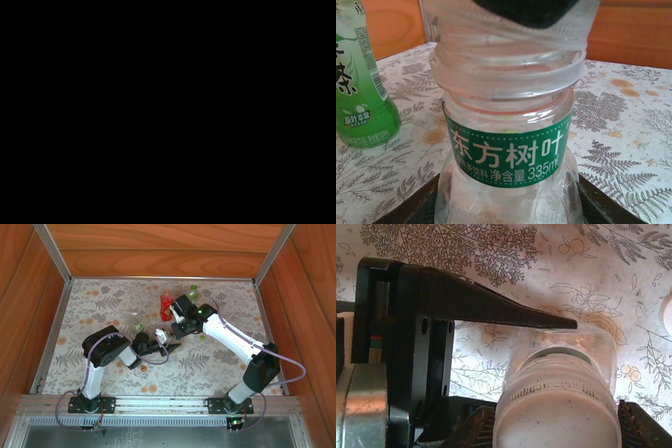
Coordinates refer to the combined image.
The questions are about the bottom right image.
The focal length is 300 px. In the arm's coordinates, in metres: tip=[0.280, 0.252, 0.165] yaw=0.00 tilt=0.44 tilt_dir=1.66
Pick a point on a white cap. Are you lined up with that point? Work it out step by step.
White cap: pixel (556, 434)
Spot straight below the gripper: (555, 419)
Offset right in the picture ≈ 0.000 m
Offset up in the picture ≈ -0.001 m
Picture right, in the arm's axes = (cos(yaw), sin(yaw)) = (cos(0.00), sin(0.00)) = (1.000, 0.000)
Picture up, in the arm's axes = (-sin(yaw), cos(yaw)) = (0.000, 1.000)
Move = offset right · picture right + offset up · picture up = 0.000 · (1.000, 0.000) + (-0.001) · (0.000, 1.000) = (0.000, -0.001) m
Target = tip + move = (0.280, 0.252) + (0.000, -0.001) = (0.280, 0.251) m
Length of the move = √(0.000² + (-0.001)²) = 0.001 m
Lined up (within 0.02 m)? 0.001 < 0.02, so yes
